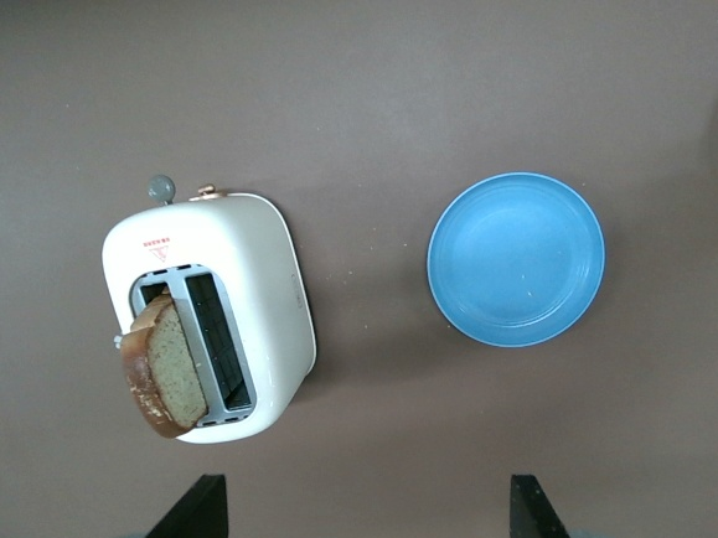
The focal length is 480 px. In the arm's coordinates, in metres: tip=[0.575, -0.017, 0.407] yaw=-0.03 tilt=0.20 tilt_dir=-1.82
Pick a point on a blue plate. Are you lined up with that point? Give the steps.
Blue plate: pixel (516, 253)
Going straight down, the gripper lands at: (406, 257)
Offset right in the image ≈ 0.125 m
Offset up in the image ≈ 0.005 m
Image right, in the arm's axes = (cos(yaw), sin(yaw)) = (cos(-0.03), sin(-0.03)) = (1.000, -0.030)
Image up, in the arm's axes = (-sin(yaw), cos(yaw)) = (0.030, 1.000)
Move = offset right × image right + offset up × image up = 0.125 × (1.000, -0.030) + 0.005 × (0.030, 1.000) = (0.125, 0.001) m
Target = tip + move = (0.575, -0.017) + (0.125, 0.001) = (0.700, -0.016) m
Length of the move = √(0.125² + 0.001²) = 0.125 m
Lined up (within 0.02 m)? 0.125 ≥ 0.02, so no
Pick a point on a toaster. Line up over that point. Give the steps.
Toaster: pixel (218, 248)
Going straight down, the gripper lands at: (406, 257)
Offset right in the image ≈ -0.153 m
Offset up in the image ≈ 0.039 m
Image right, in the arm's axes = (cos(yaw), sin(yaw)) = (cos(-0.03), sin(-0.03)) = (1.000, -0.030)
Image up, in the arm's axes = (-sin(yaw), cos(yaw)) = (0.030, 1.000)
Move = offset right × image right + offset up × image up = -0.153 × (1.000, -0.030) + 0.039 × (0.030, 1.000) = (-0.152, 0.044) m
Target = tip + move = (0.575, -0.017) + (-0.152, 0.044) = (0.423, 0.027) m
Length of the move = √((-0.152)² + 0.044²) = 0.158 m
Lined up before moving (within 0.02 m)? 0.158 ≥ 0.02, so no
